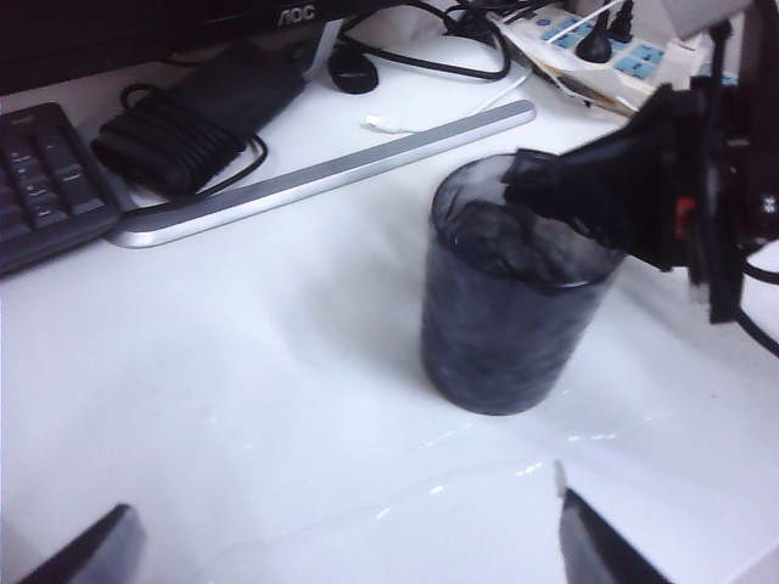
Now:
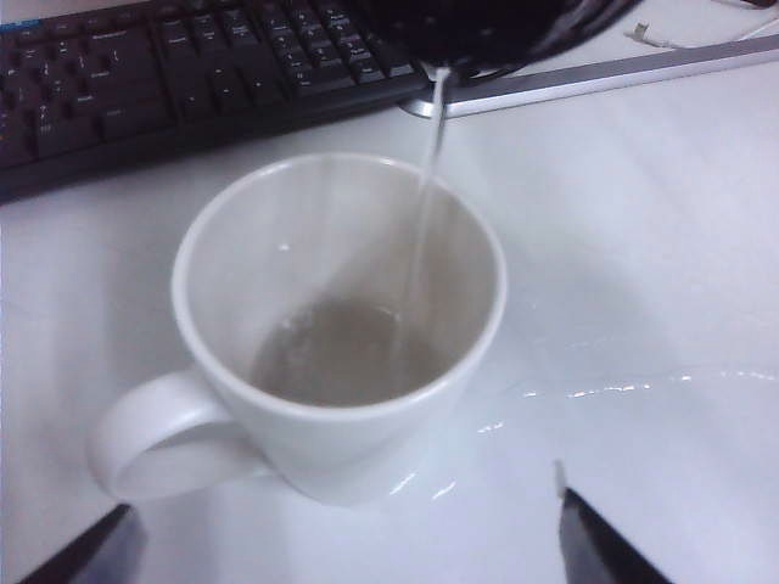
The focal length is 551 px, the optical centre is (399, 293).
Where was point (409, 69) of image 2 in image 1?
[98, 203]
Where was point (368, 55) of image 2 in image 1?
[50, 195]
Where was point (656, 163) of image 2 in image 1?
[385, 253]
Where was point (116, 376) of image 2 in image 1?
out of view
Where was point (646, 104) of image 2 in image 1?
[378, 193]
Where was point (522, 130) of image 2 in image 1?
[246, 243]
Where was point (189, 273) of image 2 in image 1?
out of view
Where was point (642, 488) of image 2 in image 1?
out of view
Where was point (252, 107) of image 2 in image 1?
out of view
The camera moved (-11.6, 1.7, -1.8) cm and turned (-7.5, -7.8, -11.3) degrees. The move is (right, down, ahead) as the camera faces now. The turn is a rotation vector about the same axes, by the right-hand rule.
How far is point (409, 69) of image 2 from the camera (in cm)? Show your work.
Match in image 1: (98, 203)
Lens distortion: small
Without the rotation = (98, 203) rotated by (7.5, 7.8, 11.3) degrees = (209, 86)
Parallax in x = 209 - 409 = -200 px
Pixels from centre = 209 - 399 = -190 px
Depth = (focal length * move right - pixels from centre * move ahead) / parallax = (551 * (-11.6) - (-190) * (-1.8)) / (-200) = (-6391.6 - 342) / (-200) = -6733.6 / (-200) = 33.7 cm
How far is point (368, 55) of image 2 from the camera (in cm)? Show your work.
Match in image 1: (50, 195)
Lens distortion: small
Without the rotation = (50, 195) rotated by (7.5, 7.8, 11.3) degrees = (167, 70)
Parallax in x = 167 - 368 = -201 px
Pixels from centre = 167 - 399 = -232 px
Depth = (focal length * move right - pixels from centre * move ahead) / parallax = (551 * (-11.6) - (-232) * (-1.8)) / (-201) = (-6391.6 - 417.6) / (-201) = -6809.2 / (-201) = 33.9 cm
